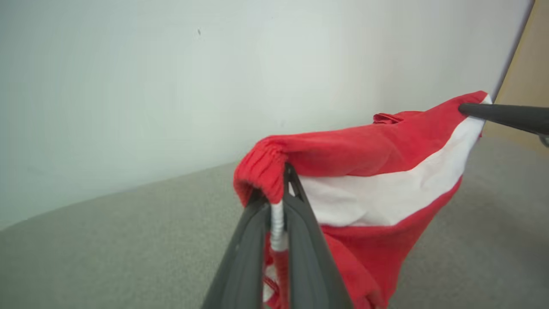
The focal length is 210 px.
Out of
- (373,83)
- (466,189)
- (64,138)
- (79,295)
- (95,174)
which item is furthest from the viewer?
(373,83)

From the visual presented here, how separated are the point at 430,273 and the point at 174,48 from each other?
21.69 inches

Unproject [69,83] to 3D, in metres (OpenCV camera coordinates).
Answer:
(-0.379, -0.149, 0.364)

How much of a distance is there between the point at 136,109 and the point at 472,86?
3.889ft

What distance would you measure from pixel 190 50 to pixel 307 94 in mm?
322

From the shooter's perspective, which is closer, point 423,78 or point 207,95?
point 207,95

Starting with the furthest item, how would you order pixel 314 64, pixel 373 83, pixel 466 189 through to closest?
pixel 373 83, pixel 314 64, pixel 466 189

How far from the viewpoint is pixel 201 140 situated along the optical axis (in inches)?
20.45

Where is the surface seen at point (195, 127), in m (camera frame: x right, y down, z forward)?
(-0.189, -0.086, 0.500)

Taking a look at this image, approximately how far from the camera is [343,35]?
1.847ft

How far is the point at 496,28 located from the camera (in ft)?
2.236

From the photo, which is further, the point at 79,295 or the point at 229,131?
the point at 229,131

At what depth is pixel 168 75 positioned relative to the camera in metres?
0.433

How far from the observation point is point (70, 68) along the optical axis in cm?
35.7

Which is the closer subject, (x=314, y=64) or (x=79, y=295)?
(x=79, y=295)

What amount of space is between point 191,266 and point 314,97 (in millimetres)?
539

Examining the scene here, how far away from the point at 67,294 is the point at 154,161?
1.103 feet

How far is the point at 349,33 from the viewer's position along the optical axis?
56.6 centimetres

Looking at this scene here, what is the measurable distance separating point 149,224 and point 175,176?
27.1 centimetres

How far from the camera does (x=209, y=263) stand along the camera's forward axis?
0.218 m

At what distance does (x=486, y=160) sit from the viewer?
1.301 feet

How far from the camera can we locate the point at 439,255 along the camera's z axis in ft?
0.737

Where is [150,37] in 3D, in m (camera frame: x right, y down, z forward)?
(-0.240, -0.246, 0.393)
